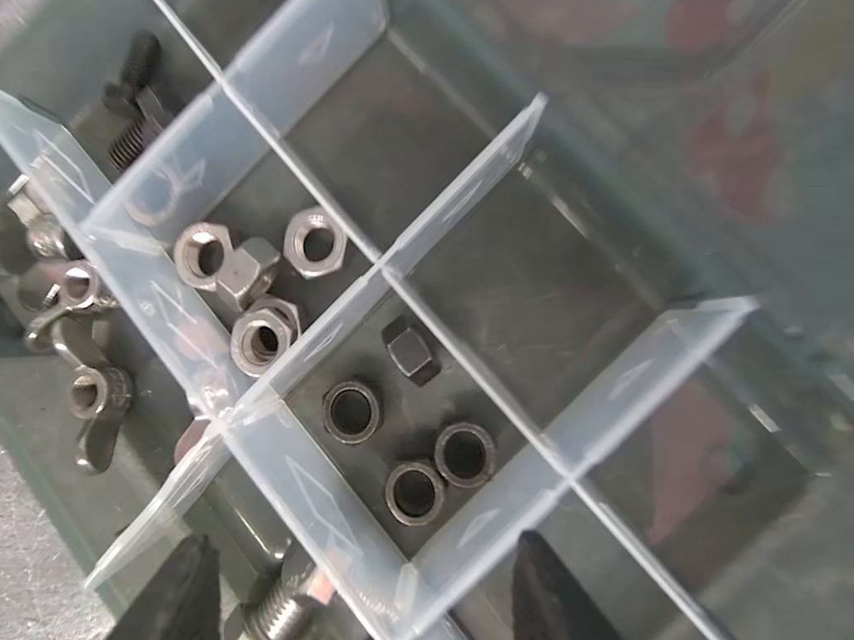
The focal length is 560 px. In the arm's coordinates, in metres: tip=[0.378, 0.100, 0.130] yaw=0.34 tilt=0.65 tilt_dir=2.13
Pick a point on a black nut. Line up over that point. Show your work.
Black nut: pixel (408, 348)
Spot straight below the gripper: (409, 460)
Error right in the picture: about 0.001 m
Error up in the picture: about 0.037 m
Picture right, in the arm's axes = (cos(yaw), sin(yaw)) = (cos(0.34), sin(0.34)) = (0.943, 0.333)
Picture up, in the arm's axes = (-sin(yaw), cos(yaw)) = (-0.333, 0.943)
Move = error right * picture right + error up * picture up = 0.001 * (0.943, 0.333) + 0.037 * (-0.333, 0.943) = (-0.011, 0.035) m
New position = tip + move = (0.378, 0.100) + (-0.011, 0.035) = (0.367, 0.135) m
Length of the move = sqrt((-0.011)^2 + 0.035^2) = 0.037 m
Lined up before the move (within 0.02 m)? 0.037 >= 0.02, so no
